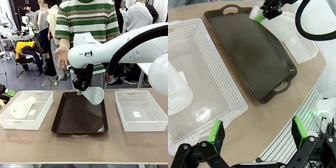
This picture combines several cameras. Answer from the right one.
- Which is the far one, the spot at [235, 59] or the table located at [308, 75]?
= table located at [308, 75]
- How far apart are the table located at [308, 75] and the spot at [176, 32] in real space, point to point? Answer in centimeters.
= 64.8
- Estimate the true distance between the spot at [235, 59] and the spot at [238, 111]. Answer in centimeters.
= 19.3
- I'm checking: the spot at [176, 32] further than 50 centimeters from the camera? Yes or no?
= No
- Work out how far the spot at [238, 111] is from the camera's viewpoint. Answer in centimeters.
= 29.9
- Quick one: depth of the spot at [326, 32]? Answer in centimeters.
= 120.1
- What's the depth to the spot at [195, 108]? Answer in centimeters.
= 30.5
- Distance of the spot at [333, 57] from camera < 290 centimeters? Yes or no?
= Yes
